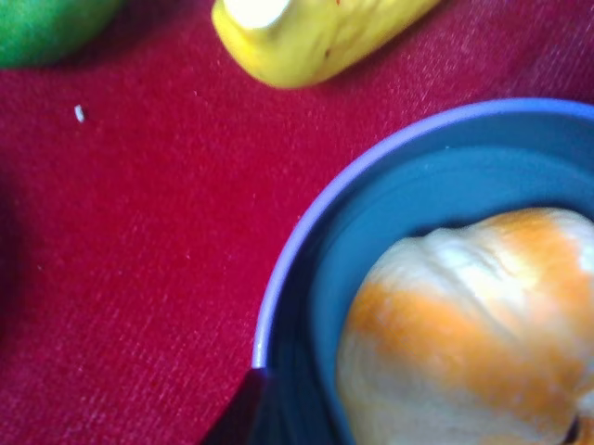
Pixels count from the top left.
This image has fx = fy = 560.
1. Could you estimate how far the surface at (83, 108) is from the camera?
A: 0.18 m
B: 0.10 m
C: 0.64 m
D: 0.34 m
A: 0.18 m
2. Along the viewing direction, how far away is the surface at (49, 157)?
A: 0.05 m
B: 0.18 m
C: 0.33 m
D: 0.10 m
B: 0.18 m
3. Guess how far the surface at (135, 236) is from the lens.
A: 0.04 m
B: 0.18 m
C: 0.08 m
B: 0.18 m
4. How far off is the surface at (48, 328) from whoever took this picture?
A: 0.09 m
B: 0.36 m
C: 0.75 m
D: 0.18 m
D: 0.18 m
5. Distance of the surface at (115, 194) from the lens?
A: 0.08 m
B: 0.39 m
C: 0.18 m
D: 0.04 m
C: 0.18 m
6. Less than 0.1 m from the camera: is that where the surface at (81, 279) is?
A: Yes
B: No
B: No
